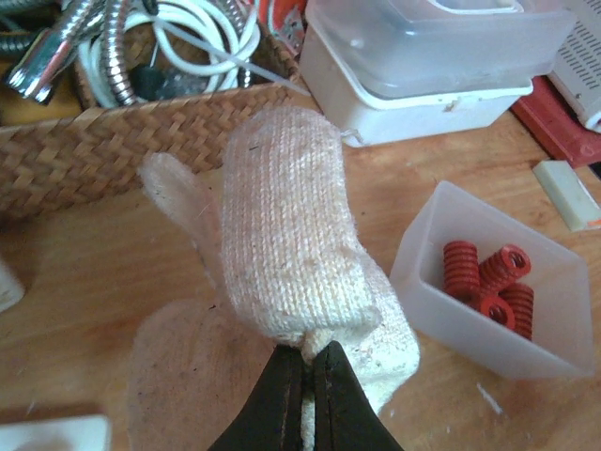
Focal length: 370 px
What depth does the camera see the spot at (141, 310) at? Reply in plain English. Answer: I'd say 25.4 cm.
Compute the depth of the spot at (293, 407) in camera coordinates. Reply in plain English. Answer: Depth: 6.8 cm.
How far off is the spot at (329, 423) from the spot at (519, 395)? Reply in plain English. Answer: It comes to 31.8 cm.
